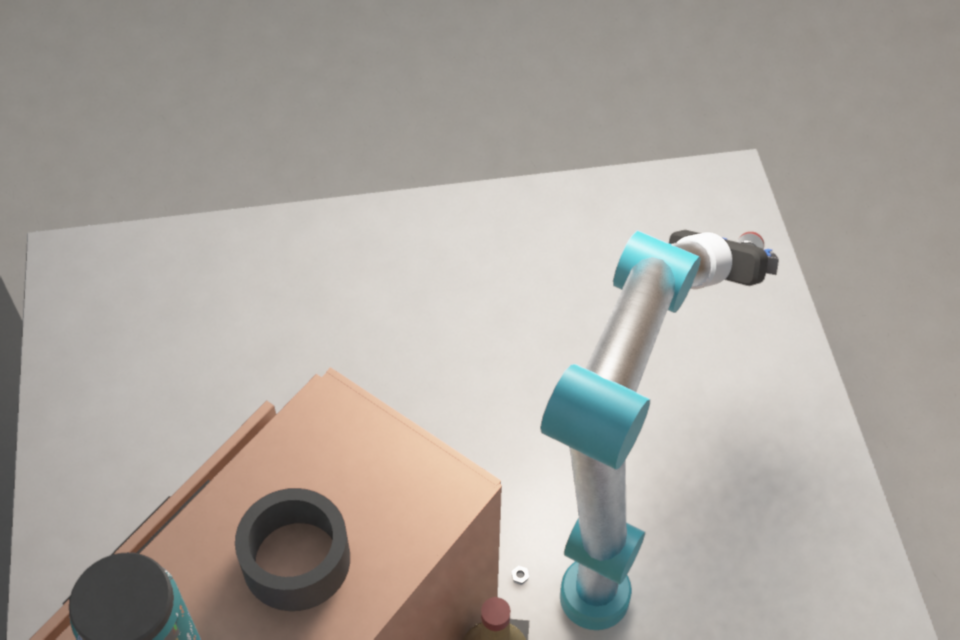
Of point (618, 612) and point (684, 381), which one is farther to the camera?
point (684, 381)

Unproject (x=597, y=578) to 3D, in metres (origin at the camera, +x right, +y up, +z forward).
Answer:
(0.139, -0.306, 1.564)

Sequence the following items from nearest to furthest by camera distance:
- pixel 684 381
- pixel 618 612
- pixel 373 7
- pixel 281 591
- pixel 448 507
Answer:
pixel 281 591 → pixel 448 507 → pixel 618 612 → pixel 684 381 → pixel 373 7

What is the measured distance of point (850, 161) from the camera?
3.28 metres

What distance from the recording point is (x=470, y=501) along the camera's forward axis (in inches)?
49.79

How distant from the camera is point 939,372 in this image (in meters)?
2.92

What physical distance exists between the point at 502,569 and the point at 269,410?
1.297ft

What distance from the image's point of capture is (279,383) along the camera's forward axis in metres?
1.85

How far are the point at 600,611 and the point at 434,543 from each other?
0.46 meters

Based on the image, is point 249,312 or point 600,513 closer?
point 600,513

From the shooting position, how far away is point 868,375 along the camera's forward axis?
9.560 ft

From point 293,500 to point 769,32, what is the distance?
2.68 metres

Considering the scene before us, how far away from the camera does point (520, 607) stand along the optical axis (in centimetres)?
166.5

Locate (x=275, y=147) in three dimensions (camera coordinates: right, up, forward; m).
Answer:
(-0.510, 0.430, 3.296)

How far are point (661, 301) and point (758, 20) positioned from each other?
7.987 ft

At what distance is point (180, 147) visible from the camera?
329.5 centimetres

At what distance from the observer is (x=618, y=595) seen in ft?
5.37

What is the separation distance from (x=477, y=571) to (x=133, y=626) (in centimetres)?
42.3

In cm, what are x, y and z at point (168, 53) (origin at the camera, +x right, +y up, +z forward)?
(-82.1, 70.2, 348.7)

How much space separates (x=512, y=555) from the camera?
1.71 m

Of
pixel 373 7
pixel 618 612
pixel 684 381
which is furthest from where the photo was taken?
pixel 373 7

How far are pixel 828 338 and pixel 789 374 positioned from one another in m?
1.16

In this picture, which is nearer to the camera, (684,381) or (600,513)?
(600,513)
